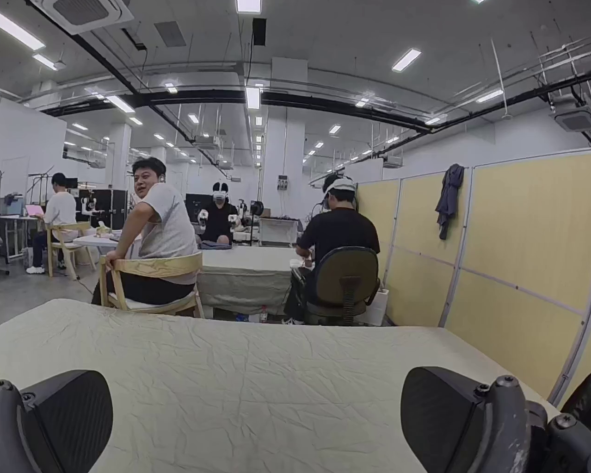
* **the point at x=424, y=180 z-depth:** 2.05 metres
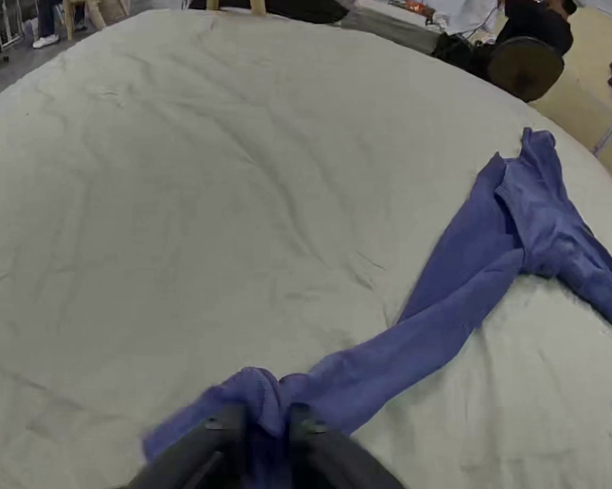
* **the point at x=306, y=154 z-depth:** 0.30 metres
